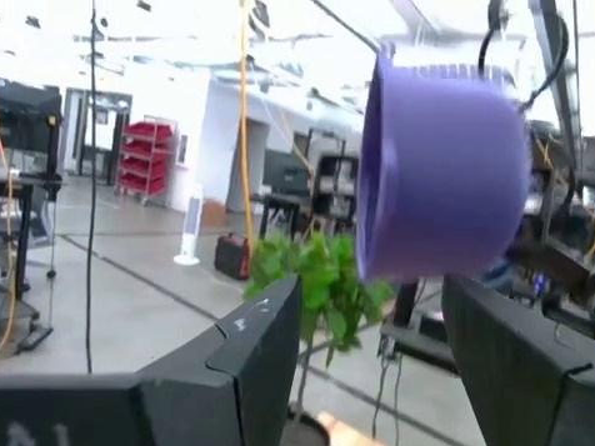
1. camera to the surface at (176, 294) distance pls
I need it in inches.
approximately 151.5 in
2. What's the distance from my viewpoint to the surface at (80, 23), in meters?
approximately 4.568 m
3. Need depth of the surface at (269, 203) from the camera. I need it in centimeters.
approximately 488.8 cm
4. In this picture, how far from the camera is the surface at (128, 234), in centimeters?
approximately 554.1 cm
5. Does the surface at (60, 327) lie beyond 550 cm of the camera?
no
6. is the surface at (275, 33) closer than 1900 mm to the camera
no
